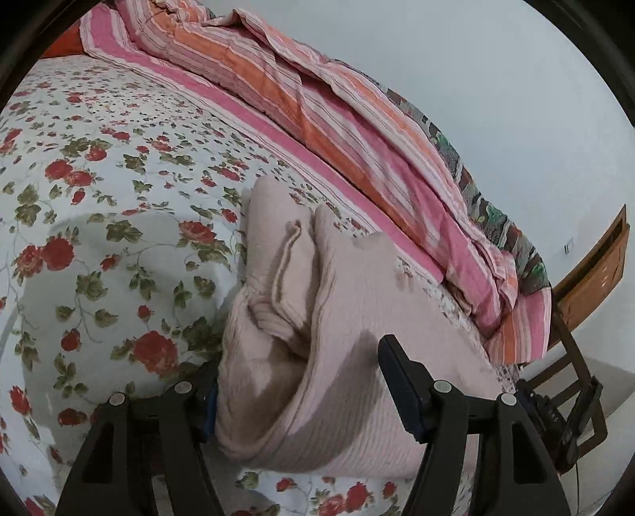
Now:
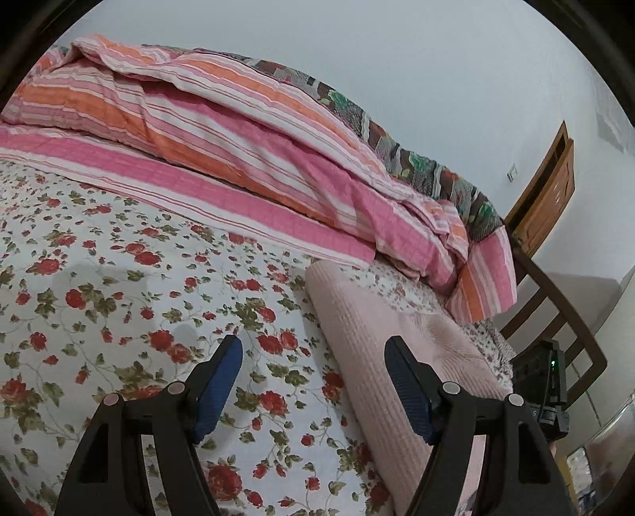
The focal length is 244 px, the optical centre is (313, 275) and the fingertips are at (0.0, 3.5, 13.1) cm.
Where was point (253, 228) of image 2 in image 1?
[368, 222]
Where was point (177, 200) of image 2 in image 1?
[317, 178]
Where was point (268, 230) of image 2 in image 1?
[377, 227]
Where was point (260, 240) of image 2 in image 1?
[371, 233]
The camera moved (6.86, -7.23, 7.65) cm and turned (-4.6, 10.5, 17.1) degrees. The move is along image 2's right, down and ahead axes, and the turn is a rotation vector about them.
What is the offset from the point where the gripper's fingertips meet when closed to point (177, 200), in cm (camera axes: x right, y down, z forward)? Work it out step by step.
In image 1: (317, 178)
Lens distortion: too large to triangulate
Depth by eye ≈ 27.7 cm
Right of the camera ≈ -18.0 cm
Down from the camera ≈ -10.0 cm
From the fingertips = (right, down, depth) - fingertips = (-18.0, -10.0, 27.7) - (0.0, 3.5, 13.1) = (-18.0, -13.5, 14.6) cm
Between the fingers? no
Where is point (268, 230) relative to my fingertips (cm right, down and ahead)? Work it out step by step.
In image 1: (377, 227)
Lens distortion: too large to triangulate
Depth by eye ≈ 35.2 cm
Right of the camera ≈ -6.6 cm
Down from the camera ≈ -6.7 cm
From the fingertips = (right, down, depth) - fingertips = (-6.6, -6.7, 35.2) - (0.0, 3.5, 13.1) = (-6.6, -10.2, 22.1) cm
Between the fingers? no
